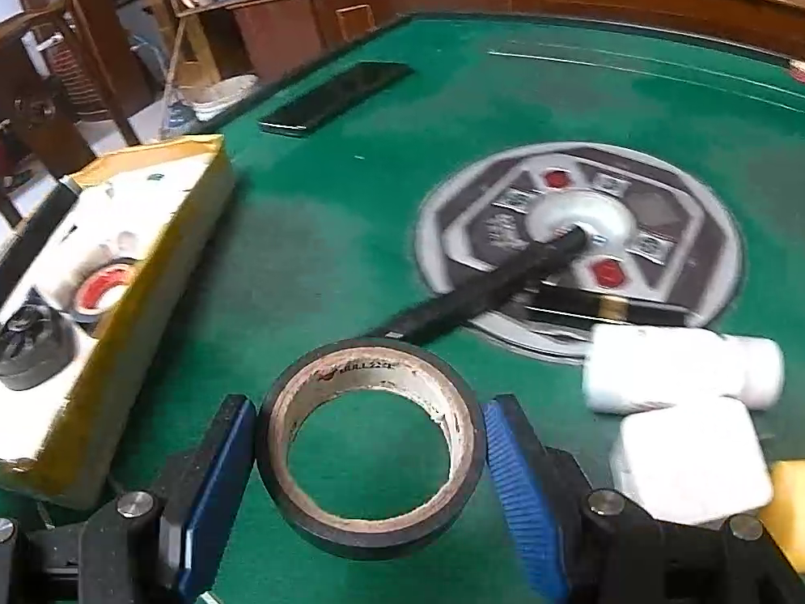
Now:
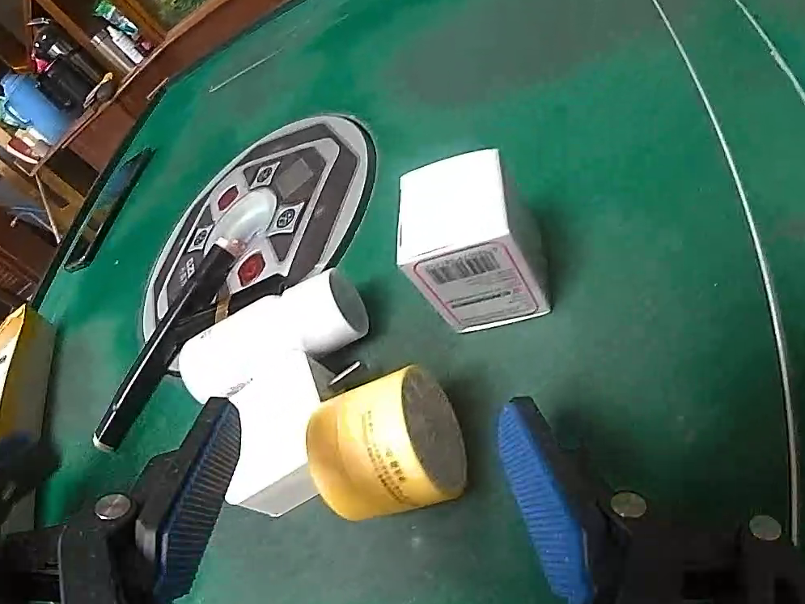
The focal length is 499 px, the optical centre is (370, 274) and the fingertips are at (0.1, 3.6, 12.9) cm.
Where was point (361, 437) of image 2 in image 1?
out of view
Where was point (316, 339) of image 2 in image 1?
[751, 396]
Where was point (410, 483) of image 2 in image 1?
out of view
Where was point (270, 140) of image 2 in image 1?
[608, 151]
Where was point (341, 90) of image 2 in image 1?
[691, 153]
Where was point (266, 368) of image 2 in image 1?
[693, 401]
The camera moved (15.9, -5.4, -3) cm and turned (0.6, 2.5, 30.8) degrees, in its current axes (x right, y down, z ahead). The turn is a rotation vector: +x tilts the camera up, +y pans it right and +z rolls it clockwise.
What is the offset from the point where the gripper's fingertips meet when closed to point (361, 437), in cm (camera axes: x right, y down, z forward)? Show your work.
In image 1: out of view, so can't triangulate
Estimated depth ≈ 12.4 cm
Right of the camera ≈ -0.2 cm
Down from the camera ≈ 4.2 cm
Offset = (right, down, depth) - fingertips = (-0.2, 4.2, 12.4) - (0.1, 3.6, 12.9) = (-0.3, 0.6, -0.5) cm
Between the fingers? yes
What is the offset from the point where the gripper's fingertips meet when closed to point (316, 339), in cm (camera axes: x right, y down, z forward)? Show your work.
In image 1: (751, 396)
Lens distortion: too large to triangulate
Estimated depth ≈ 18.0 cm
Right of the camera = (x - centre x) · depth / focal length = (316 - 370) · 18.0 / 499 = -1.9 cm
Down from the camera = (y - centre y) · depth / focal length = (339 - 274) · 18.0 / 499 = 2.3 cm
Offset = (right, down, depth) - fingertips = (-1.9, 2.3, 18.0) - (0.1, 3.6, 12.9) = (-2.0, -1.3, 5.1) cm
Between the fingers? no
